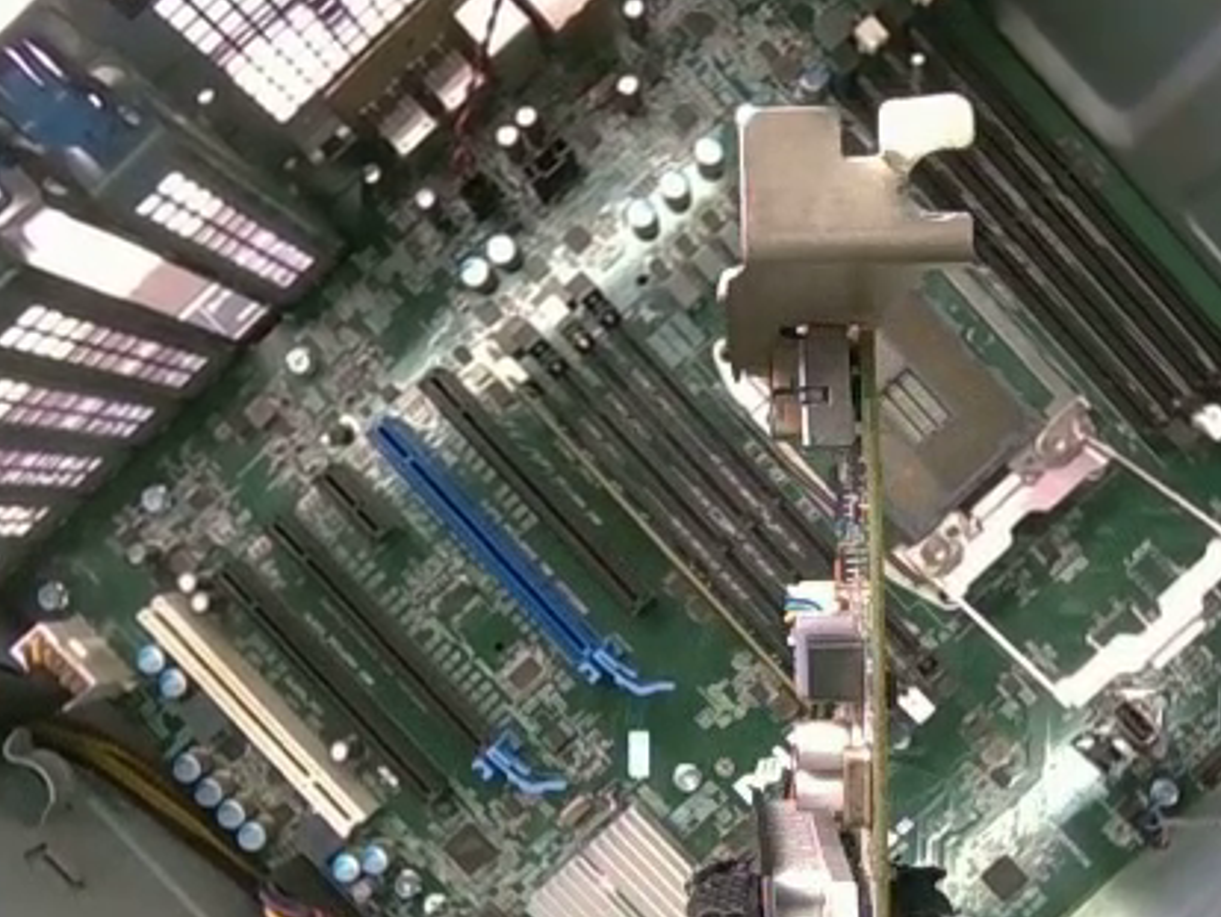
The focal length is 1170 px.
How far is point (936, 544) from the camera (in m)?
0.334
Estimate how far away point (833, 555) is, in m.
0.336
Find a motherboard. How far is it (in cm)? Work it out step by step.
Location: (455, 597)
Edge pixels: (341, 888), (1104, 159)
Size in the image = sqrt((1104 - 341)**2 + (888 - 159)**2) = 1055 px
Physical size ~ 30.5 cm
Depth = focal length * physical size / size in the image = 1170 * 30.5 / 1055 = 33.8 cm
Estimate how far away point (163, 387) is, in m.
0.315
